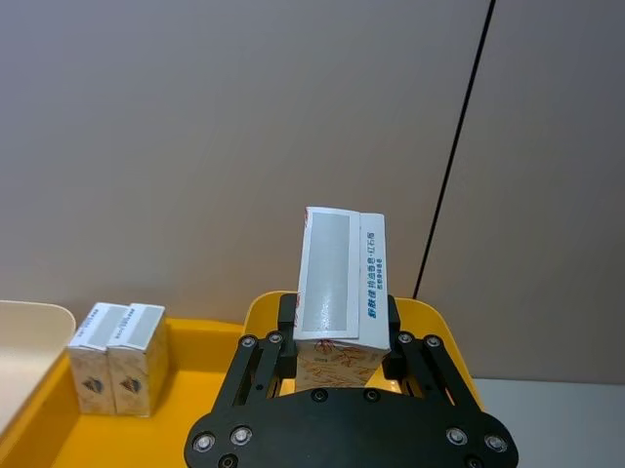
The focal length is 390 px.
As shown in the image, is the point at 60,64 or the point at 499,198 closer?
the point at 60,64

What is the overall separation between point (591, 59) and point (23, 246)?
541mm

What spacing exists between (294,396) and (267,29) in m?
0.268

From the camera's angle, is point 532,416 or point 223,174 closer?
point 223,174

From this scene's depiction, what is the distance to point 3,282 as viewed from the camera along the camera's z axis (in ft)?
1.341

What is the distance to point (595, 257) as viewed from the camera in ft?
1.291

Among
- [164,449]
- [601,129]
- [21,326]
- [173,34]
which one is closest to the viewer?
[173,34]

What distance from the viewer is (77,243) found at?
0.385 m

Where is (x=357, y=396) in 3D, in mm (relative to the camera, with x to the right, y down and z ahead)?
(14, 51, 121)

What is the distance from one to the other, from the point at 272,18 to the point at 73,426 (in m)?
0.421

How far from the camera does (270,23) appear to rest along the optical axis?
11.29 inches

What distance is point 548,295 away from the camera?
41.9 cm

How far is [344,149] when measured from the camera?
33.6cm

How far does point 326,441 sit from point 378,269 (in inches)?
2.64

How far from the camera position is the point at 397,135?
12.99 inches

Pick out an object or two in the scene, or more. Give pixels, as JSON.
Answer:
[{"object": "black cable", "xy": [451, 161]}]

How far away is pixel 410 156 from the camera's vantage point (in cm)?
34.0

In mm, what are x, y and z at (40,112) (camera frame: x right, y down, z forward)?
(-230, -102, 319)
